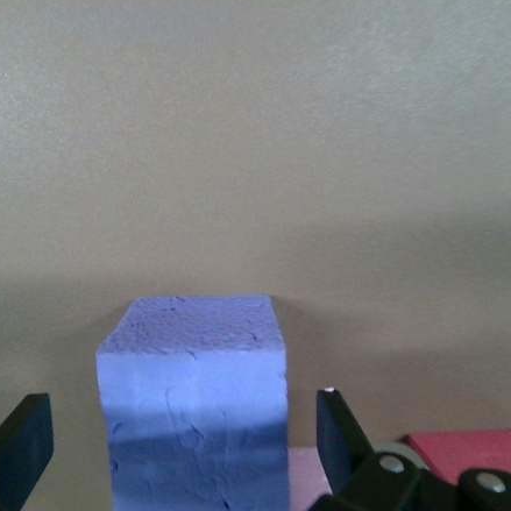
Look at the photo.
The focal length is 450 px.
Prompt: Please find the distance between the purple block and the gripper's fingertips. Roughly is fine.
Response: approximately 1 inch

